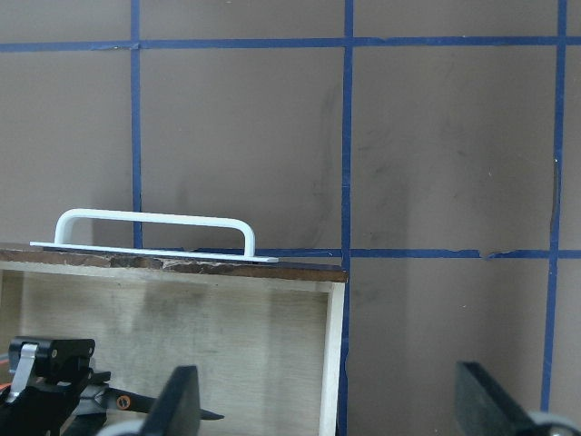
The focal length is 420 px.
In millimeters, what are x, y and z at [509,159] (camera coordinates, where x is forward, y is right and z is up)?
(478, 244, 64)

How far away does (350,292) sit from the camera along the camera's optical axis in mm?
495

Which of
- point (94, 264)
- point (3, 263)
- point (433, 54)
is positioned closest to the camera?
point (94, 264)

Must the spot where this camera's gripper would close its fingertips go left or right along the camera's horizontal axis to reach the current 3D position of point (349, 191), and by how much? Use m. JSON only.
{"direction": "right", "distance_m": 0.051}

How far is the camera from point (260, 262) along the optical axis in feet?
1.09

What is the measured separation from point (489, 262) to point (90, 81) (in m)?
0.51

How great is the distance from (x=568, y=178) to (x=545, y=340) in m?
0.19

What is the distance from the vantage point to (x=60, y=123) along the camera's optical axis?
0.49m

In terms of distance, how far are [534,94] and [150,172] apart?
0.45 meters

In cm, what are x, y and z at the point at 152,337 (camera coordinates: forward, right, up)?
(38.4, -13.1, -11.2)

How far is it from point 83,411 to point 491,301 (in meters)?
0.43

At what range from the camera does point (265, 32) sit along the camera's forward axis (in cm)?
47.8

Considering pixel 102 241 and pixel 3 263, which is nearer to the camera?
pixel 3 263

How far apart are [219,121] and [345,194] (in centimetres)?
16.9

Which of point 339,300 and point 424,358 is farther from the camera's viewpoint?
point 424,358

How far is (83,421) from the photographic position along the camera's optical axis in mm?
327

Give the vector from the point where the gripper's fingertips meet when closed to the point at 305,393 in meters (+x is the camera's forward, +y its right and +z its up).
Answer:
(0.218, -0.002, -0.100)

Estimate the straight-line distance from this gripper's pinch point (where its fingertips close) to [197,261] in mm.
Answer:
182

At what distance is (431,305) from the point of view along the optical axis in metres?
0.49

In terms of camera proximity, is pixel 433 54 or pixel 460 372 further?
pixel 433 54

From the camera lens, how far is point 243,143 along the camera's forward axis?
48.7cm

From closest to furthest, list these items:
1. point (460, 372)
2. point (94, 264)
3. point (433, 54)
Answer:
point (460, 372) → point (94, 264) → point (433, 54)

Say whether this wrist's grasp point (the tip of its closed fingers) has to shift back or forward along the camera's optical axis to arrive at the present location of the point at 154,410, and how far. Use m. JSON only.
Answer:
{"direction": "back", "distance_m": 0.043}

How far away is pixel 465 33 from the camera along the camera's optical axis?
47.1 cm

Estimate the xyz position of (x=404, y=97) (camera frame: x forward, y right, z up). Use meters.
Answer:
(0.478, 0.124, 0.134)

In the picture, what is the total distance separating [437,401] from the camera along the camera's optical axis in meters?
0.50

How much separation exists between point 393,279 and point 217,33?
0.35 meters
